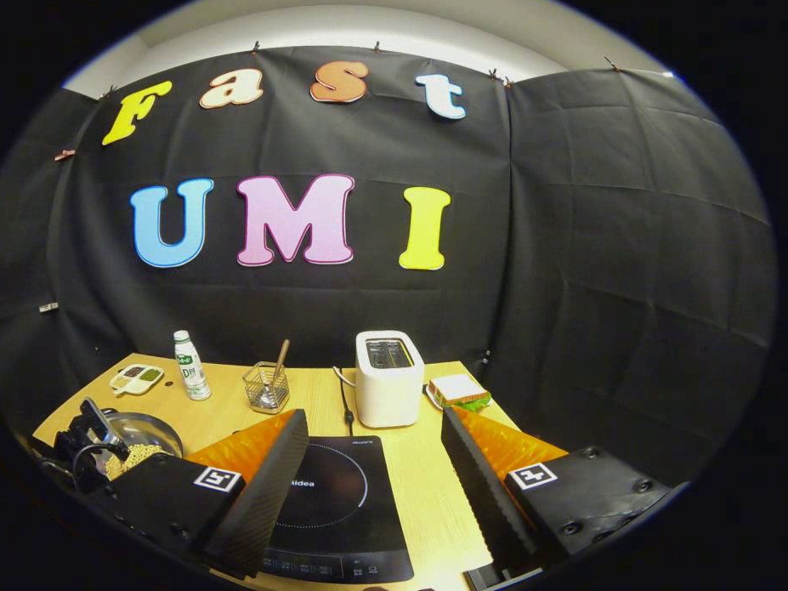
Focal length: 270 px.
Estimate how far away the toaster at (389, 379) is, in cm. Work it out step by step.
Physical span ≈ 13.0 cm
Opposite edges: (354, 379), (423, 379)
Span in the image = 423 − 354 = 69 px
Depth = focal length × physical span / span in the image = 270 × 13.0 / 69 = 50.9 cm
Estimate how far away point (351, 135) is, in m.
0.79
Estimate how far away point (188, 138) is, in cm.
65.1
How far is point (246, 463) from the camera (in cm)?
7.8
